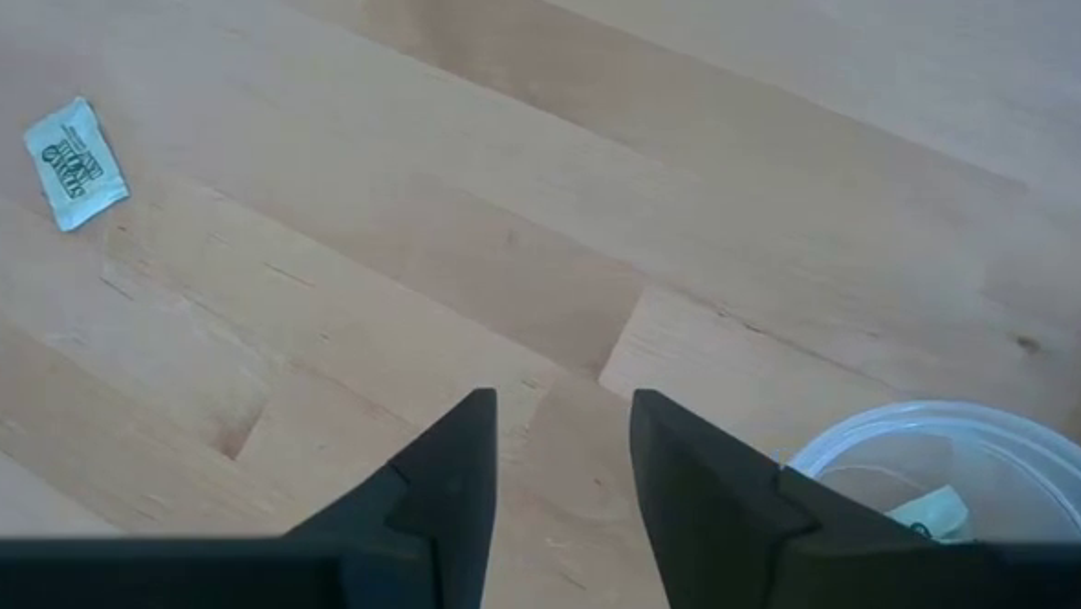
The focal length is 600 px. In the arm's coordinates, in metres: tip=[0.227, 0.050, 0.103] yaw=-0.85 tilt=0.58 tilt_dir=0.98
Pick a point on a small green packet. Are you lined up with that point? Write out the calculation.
Small green packet: pixel (72, 158)
Going straight down, the gripper lands at: (594, 436)
Offset right in the picture: about -0.240 m
Offset up in the picture: about 0.127 m
Picture right, in the arm's axes = (cos(yaw), sin(yaw)) = (cos(-0.85), sin(-0.85)) = (0.660, -0.751)
Picture up, in the arm's axes = (-sin(yaw), cos(yaw)) = (0.751, 0.660)
Move = offset right * picture right + offset up * picture up = -0.240 * (0.660, -0.751) + 0.127 * (0.751, 0.660) = (-0.063, 0.264) m
Goal = tip + move = (0.227, 0.050) + (-0.063, 0.264) = (0.164, 0.314) m
Distance to move = sqrt((-0.063)^2 + 0.264^2) = 0.271 m
Lined up (within 0.02 m)? 0.271 >= 0.02, so no
